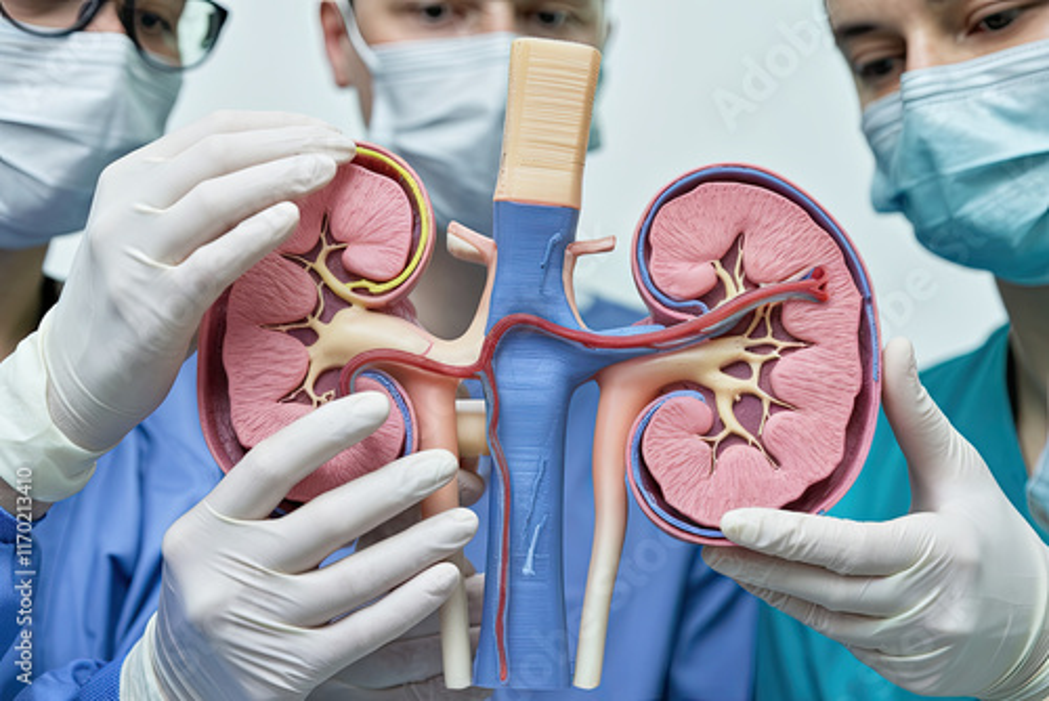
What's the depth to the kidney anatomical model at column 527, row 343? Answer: about 72.7 centimetres
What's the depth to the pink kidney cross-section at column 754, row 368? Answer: about 72.0 centimetres
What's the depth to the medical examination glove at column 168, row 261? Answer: about 75.3 centimetres
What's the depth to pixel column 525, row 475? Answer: about 72.8 centimetres
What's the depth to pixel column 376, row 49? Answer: about 97.6 centimetres
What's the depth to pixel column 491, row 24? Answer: about 95.7 centimetres
